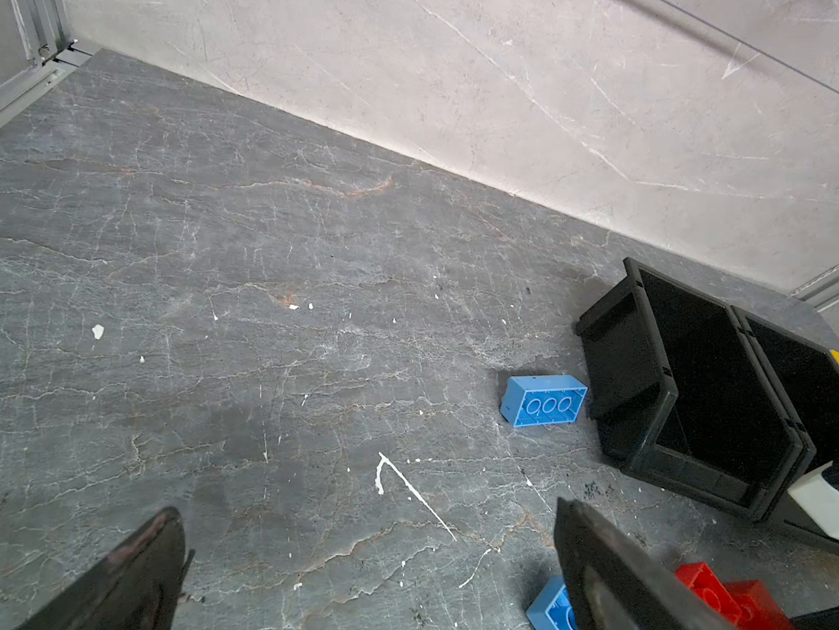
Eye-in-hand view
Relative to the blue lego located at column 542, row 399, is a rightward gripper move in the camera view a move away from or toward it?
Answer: Toward.
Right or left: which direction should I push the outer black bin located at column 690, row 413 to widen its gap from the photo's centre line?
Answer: Right.
